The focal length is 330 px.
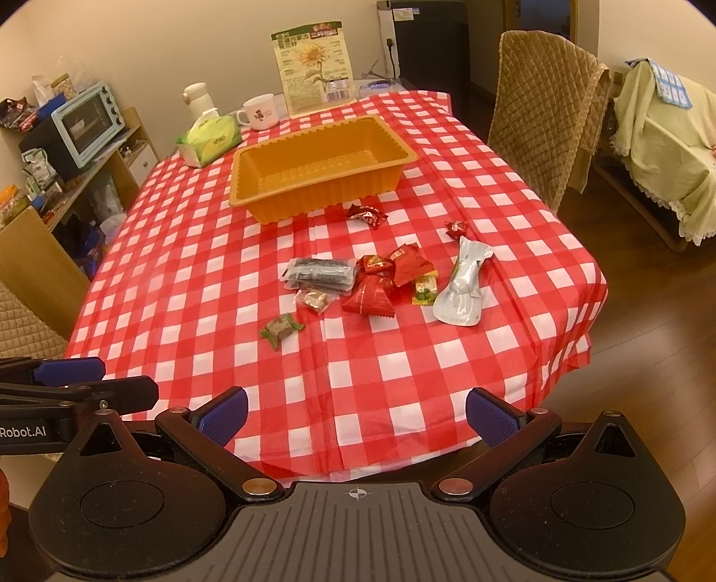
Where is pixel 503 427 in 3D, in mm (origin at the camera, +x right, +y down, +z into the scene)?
(49, 39, 99)

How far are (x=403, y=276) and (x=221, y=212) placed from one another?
0.374 metres

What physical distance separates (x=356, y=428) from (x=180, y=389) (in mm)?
210

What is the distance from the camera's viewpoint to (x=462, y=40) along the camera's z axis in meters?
0.928

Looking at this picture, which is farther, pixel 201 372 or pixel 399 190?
pixel 399 190

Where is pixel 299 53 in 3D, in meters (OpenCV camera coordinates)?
(-0.155, -0.686, 0.694)

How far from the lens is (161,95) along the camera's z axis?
115.2cm

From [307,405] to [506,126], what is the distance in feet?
3.727

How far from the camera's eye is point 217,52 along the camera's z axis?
1070 mm

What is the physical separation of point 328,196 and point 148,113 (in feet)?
4.827

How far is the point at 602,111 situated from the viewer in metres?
0.614

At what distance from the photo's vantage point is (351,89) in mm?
774

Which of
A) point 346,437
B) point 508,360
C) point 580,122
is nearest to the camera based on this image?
point 346,437

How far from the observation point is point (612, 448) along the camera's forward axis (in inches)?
2.61

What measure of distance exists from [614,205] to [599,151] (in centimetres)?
53.2

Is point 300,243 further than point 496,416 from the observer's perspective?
Yes

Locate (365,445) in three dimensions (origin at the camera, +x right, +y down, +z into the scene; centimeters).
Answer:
(0.8, 11.7, 27.3)

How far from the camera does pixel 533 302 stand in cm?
33.5

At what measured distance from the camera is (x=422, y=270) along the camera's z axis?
362mm

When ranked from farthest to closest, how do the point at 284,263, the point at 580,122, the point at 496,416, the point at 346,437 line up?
the point at 580,122 > the point at 284,263 > the point at 346,437 > the point at 496,416

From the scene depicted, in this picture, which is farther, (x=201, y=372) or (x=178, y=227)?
(x=178, y=227)

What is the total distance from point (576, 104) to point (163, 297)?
41.20 inches

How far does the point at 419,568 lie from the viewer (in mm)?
38
